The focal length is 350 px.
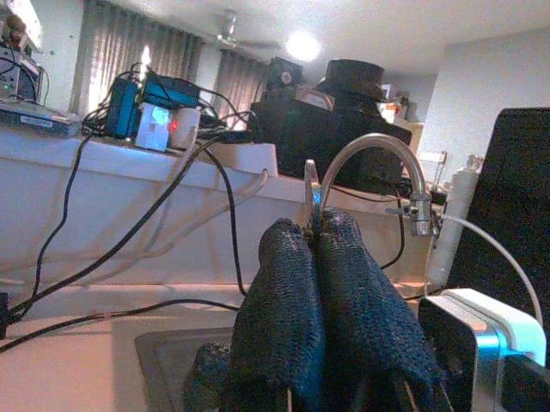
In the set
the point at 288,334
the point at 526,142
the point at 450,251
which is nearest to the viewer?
the point at 288,334

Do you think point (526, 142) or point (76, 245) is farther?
point (526, 142)

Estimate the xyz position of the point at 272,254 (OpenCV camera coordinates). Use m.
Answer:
(-0.001, 0.010, 0.077)

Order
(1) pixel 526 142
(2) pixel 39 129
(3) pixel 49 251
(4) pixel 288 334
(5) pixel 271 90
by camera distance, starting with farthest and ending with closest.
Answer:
1. (5) pixel 271 90
2. (1) pixel 526 142
3. (3) pixel 49 251
4. (2) pixel 39 129
5. (4) pixel 288 334

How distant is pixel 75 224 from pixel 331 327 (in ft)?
1.451

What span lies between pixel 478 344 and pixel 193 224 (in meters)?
0.421

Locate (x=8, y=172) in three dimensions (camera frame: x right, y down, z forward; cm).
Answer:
(-29.9, -4.3, 38.1)

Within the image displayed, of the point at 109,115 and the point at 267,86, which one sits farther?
the point at 267,86

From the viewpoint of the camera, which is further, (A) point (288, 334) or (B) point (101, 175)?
(B) point (101, 175)

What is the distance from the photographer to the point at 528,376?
0.401 feet

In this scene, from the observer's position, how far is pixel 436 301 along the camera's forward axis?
6.15 inches

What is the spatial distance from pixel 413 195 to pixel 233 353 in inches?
15.35

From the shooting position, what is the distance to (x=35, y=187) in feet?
1.293

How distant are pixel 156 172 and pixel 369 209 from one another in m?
0.387

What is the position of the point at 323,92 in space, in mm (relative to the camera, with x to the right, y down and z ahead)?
(101, -261, 761)

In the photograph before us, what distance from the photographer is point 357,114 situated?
722mm

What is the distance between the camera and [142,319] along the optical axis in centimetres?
48.4

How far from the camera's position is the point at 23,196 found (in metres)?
0.390

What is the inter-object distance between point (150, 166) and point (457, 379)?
1.342 ft

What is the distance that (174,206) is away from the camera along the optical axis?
0.478m

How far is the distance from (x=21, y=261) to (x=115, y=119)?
0.703 ft

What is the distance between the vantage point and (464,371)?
13.5 centimetres

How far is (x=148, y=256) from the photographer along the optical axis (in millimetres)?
486
